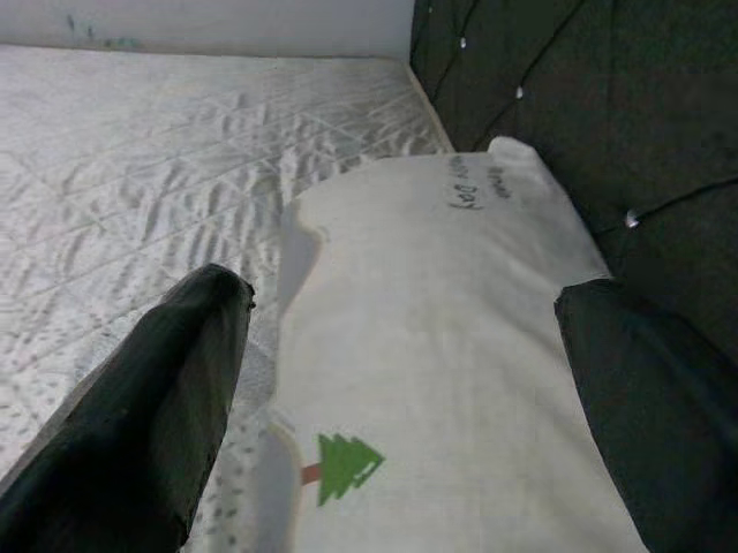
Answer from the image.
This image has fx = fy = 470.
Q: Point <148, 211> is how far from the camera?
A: Point <148, 211> sits about 693 millimetres away.
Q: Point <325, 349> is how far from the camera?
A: Point <325, 349> sits about 346 millimetres away.
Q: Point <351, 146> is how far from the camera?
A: Point <351, 146> sits about 883 millimetres away.
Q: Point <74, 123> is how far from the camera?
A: Point <74, 123> sits about 882 millimetres away.
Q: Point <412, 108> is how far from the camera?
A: Point <412, 108> sits about 1019 millimetres away.
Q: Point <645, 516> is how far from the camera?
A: Point <645, 516> sits about 75 millimetres away.
